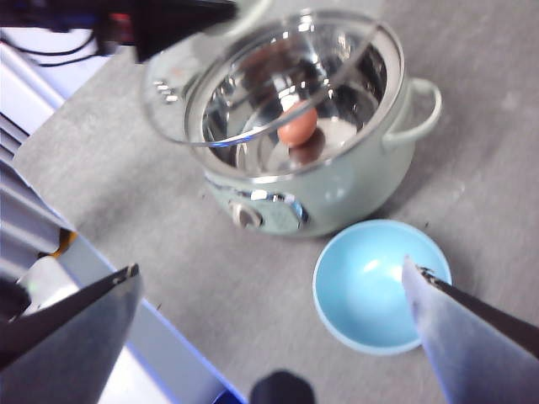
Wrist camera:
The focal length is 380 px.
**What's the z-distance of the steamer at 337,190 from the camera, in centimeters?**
34.8 centimetres

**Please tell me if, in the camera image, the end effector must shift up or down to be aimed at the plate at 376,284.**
down

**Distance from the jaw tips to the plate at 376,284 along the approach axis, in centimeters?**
21.3 centimetres

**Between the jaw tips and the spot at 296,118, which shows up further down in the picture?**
the jaw tips

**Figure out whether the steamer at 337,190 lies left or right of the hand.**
right

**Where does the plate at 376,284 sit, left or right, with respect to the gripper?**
right

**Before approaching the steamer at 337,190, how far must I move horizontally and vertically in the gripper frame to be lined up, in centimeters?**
right: 5.7 centimetres; down: 4.5 centimetres

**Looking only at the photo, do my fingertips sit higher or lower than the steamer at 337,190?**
lower

